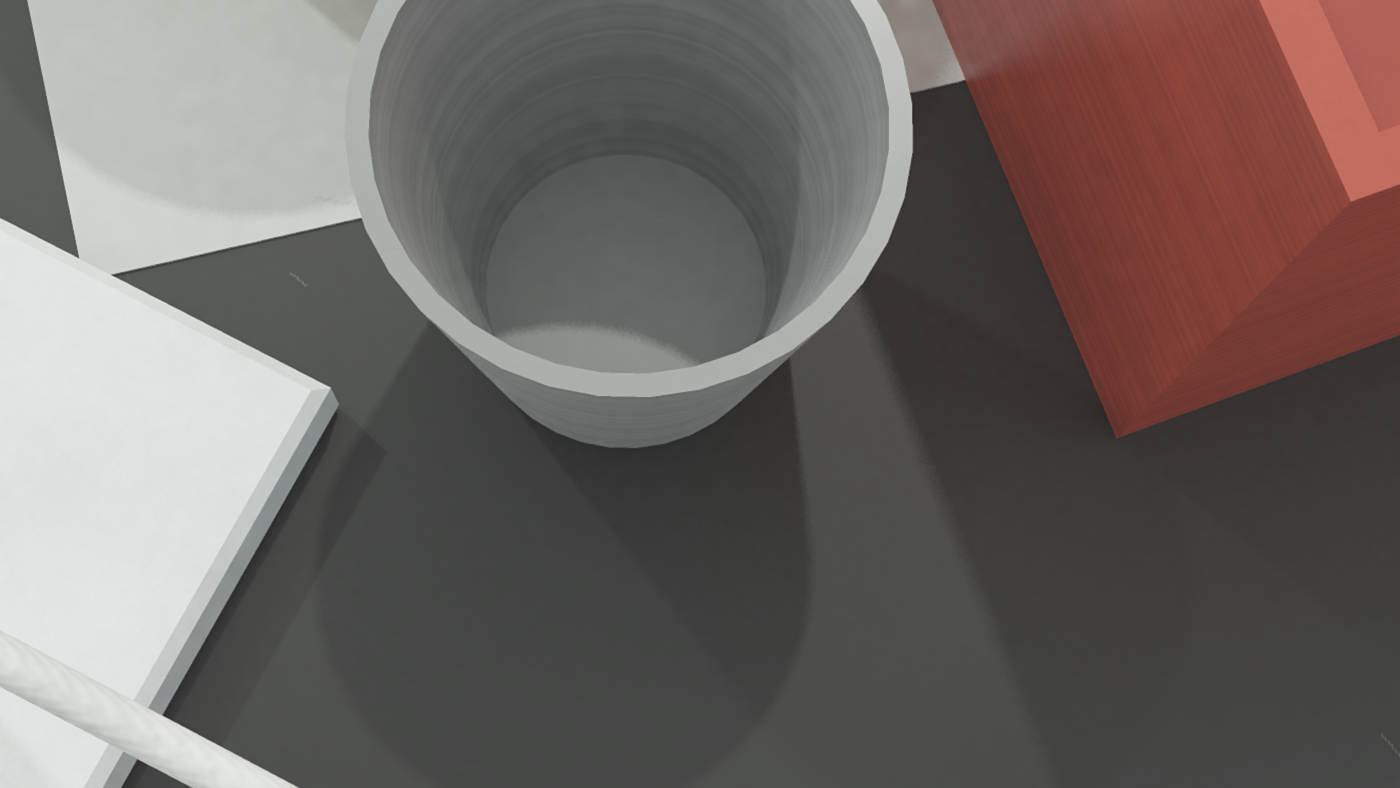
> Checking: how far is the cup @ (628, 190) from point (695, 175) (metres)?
~0.011 m.
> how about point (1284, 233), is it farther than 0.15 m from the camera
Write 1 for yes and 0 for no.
1
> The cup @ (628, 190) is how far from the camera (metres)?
~0.371 m.
